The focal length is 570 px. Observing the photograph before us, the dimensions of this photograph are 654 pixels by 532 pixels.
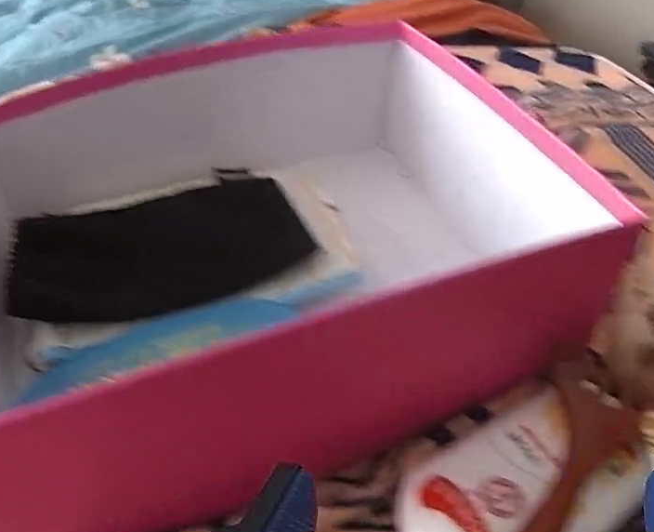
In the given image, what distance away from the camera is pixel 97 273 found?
0.293 metres

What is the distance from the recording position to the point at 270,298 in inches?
11.79

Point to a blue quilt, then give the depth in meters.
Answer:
(108, 4), 1.198 meters

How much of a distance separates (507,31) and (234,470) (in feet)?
2.739

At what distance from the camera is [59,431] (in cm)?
15.8

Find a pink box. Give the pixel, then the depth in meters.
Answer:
[294, 404], 0.194 meters

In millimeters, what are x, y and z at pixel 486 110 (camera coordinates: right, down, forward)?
(86, -89, 306)

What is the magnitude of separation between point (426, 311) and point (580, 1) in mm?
2328

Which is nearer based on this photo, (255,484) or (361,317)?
(361,317)

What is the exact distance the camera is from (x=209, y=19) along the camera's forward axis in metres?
0.899

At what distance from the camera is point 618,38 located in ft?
6.075

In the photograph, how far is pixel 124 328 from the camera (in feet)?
0.931

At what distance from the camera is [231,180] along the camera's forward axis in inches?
14.72

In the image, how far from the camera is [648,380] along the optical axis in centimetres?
22.0

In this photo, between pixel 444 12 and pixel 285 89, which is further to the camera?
pixel 444 12

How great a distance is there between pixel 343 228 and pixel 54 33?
3.603 ft

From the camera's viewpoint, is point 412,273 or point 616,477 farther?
point 412,273

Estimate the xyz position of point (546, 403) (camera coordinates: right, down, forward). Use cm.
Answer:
(9.7, 6.2, 23.8)

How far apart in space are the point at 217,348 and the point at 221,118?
0.807ft
